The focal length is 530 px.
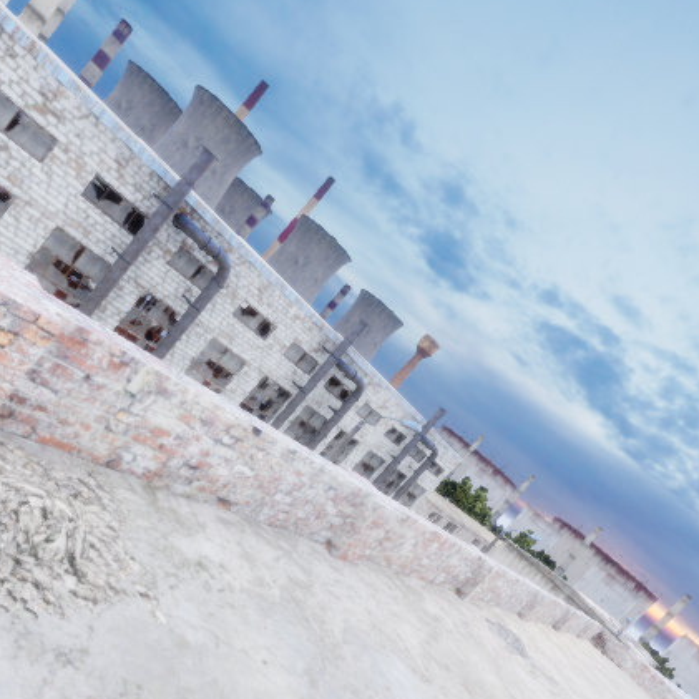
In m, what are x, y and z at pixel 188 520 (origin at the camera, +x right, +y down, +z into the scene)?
(-1.22, 1.30, 3.77)

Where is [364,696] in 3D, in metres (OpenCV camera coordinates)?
(0.10, 2.42, 3.43)

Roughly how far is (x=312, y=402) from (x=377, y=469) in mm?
11661

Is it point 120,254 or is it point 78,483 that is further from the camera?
point 120,254

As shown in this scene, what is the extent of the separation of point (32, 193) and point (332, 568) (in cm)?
1999

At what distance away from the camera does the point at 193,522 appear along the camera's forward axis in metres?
3.80

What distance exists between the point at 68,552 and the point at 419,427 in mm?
20299

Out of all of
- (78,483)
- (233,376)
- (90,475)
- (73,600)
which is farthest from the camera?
(233,376)

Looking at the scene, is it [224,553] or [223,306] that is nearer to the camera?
[224,553]

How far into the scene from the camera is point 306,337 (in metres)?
31.2

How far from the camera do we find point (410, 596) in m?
6.63

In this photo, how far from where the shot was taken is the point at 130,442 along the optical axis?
3.55 m

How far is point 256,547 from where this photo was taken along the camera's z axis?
4.29 meters

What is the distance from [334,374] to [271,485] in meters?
29.4

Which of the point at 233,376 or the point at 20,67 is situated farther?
the point at 233,376

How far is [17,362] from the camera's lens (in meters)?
2.66

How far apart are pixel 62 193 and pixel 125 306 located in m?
5.28

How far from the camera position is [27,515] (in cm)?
227

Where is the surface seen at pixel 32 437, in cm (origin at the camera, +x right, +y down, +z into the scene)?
(-198, 55, 310)

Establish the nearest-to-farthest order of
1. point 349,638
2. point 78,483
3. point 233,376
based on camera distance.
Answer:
1. point 78,483
2. point 349,638
3. point 233,376

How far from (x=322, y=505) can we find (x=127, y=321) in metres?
37.5

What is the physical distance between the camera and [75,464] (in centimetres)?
326

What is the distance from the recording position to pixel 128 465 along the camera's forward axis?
3.63 m
